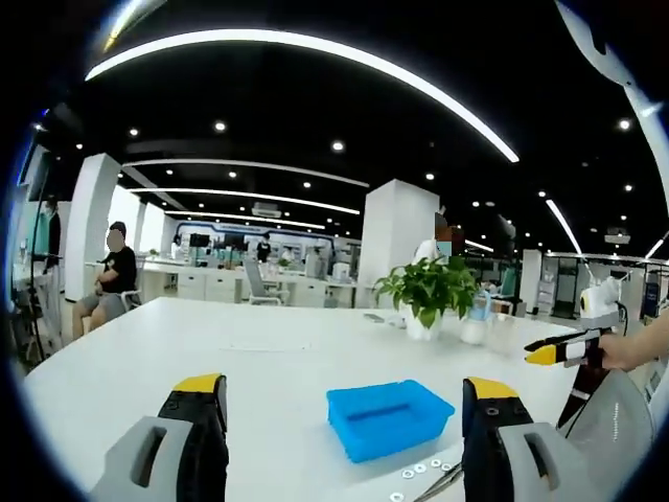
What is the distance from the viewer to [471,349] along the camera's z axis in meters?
0.602

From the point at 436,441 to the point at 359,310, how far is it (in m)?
0.802

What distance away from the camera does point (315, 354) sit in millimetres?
510

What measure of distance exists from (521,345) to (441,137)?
248.2 cm

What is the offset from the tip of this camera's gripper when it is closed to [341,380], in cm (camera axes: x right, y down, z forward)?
(-1.3, 15.7, 29.0)

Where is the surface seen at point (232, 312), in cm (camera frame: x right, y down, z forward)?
(-40.2, 14.1, 70.3)

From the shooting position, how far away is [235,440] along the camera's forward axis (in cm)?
19.2

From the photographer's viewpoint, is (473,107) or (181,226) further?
(181,226)

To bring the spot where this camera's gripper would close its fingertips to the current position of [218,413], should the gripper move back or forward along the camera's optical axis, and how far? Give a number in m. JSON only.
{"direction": "back", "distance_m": 0.051}

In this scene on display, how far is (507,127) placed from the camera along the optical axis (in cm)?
142.2

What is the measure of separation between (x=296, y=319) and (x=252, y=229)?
4.087 m

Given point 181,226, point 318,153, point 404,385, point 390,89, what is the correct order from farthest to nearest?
point 181,226, point 318,153, point 390,89, point 404,385

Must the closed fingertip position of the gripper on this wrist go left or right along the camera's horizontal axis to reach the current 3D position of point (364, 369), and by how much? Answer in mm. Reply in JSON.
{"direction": "right", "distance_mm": 38}

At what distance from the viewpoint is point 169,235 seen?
12.995 ft

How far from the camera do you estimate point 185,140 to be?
2.270 meters

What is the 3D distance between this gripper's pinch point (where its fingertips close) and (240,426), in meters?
0.238

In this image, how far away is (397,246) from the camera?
7.541 ft

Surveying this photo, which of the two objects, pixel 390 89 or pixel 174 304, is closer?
pixel 174 304

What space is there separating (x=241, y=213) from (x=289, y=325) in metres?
4.336

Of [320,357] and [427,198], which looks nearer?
[320,357]

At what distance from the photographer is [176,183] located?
346.8 cm

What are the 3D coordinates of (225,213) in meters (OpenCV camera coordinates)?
(-2.622, -1.277, 4.167)

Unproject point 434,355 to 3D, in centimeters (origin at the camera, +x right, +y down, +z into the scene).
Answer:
(25.2, 23.5, 56.3)

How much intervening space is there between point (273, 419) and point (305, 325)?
45.7 centimetres

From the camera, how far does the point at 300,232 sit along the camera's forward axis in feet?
13.907

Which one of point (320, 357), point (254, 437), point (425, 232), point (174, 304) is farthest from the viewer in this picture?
point (425, 232)

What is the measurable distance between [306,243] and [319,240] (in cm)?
25.5
